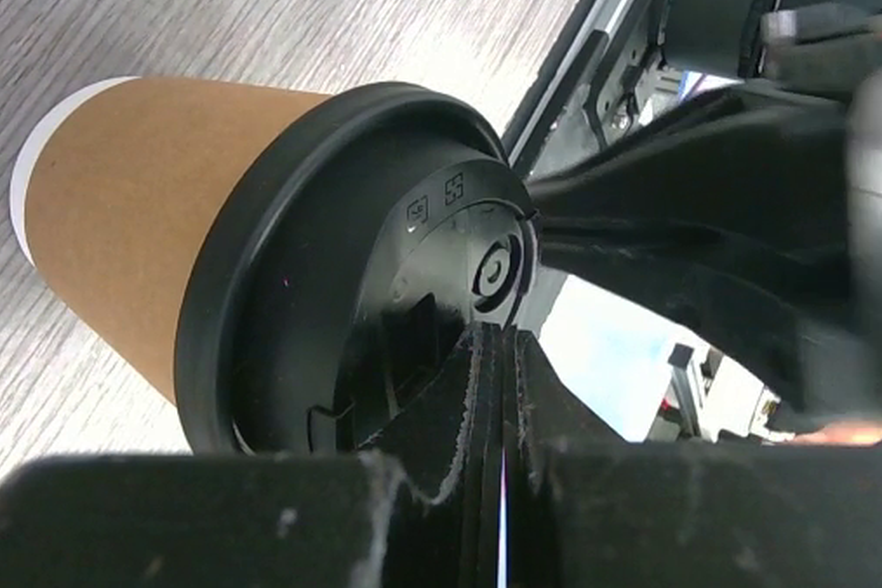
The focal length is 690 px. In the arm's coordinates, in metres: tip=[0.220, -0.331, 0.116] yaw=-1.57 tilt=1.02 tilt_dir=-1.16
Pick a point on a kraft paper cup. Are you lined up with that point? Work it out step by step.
Kraft paper cup: at (126, 173)
Spot straight below the gripper: (194, 209)
Gap right in the picture ≈ -0.041 m
Gap up in the picture ≈ 0.041 m
Picture right, in the arm's axes = (cos(yaw), sin(yaw)) = (cos(-1.57), sin(-1.57)) = (0.001, -1.000)
Picture up, in the arm's axes = (-sin(yaw), cos(yaw)) = (1.000, 0.001)
Move = gap right * picture right + gap up * picture up = -0.041 * (0.001, -1.000) + 0.041 * (1.000, 0.001) = (0.041, 0.041) m
Target = tip + move = (0.220, -0.331) + (0.041, 0.041) = (0.261, -0.290) m
Length of the move = sqrt(0.041^2 + 0.041^2) = 0.058 m
Lined up (within 0.02 m)? 0.058 >= 0.02, so no
